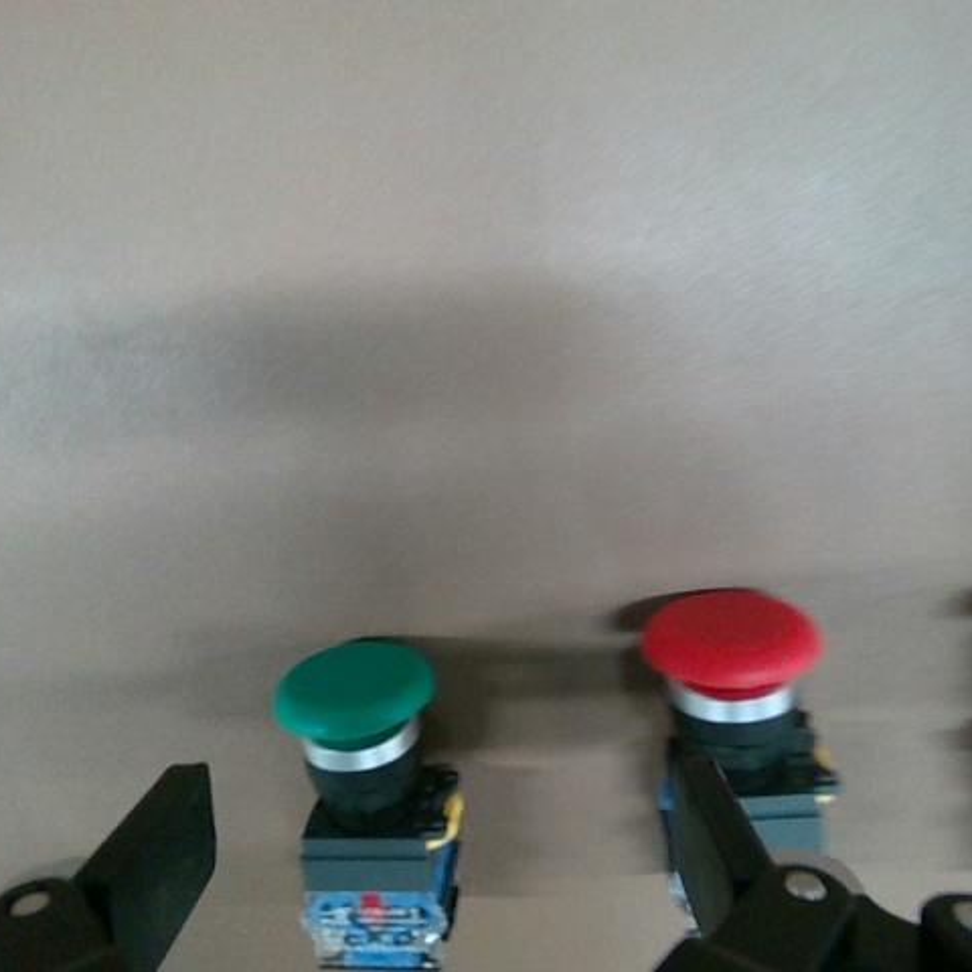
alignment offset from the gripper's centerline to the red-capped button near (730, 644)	0.062m right, then 0.025m up
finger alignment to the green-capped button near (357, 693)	0.021m left, then 0.009m up
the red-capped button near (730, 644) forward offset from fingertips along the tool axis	0.008m
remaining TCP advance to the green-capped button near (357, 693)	0.022m
